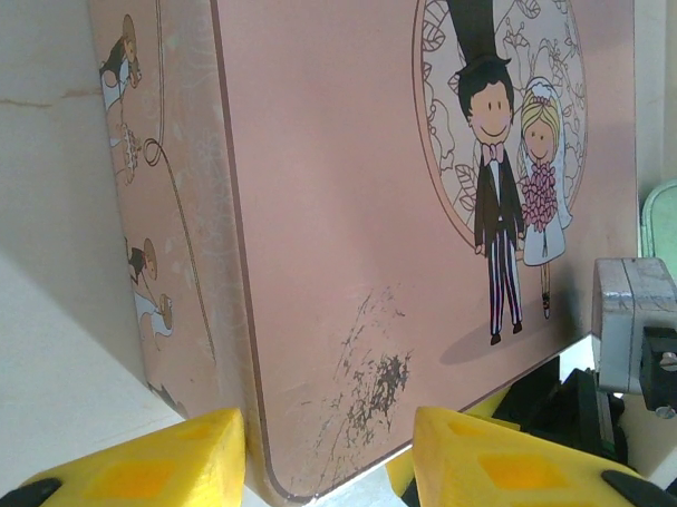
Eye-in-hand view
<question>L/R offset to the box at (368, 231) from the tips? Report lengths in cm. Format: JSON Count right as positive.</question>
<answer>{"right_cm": 1.0}</answer>
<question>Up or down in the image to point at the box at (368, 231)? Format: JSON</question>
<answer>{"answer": "up"}</answer>
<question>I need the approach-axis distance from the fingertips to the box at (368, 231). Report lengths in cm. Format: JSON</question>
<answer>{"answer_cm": 3.3}</answer>
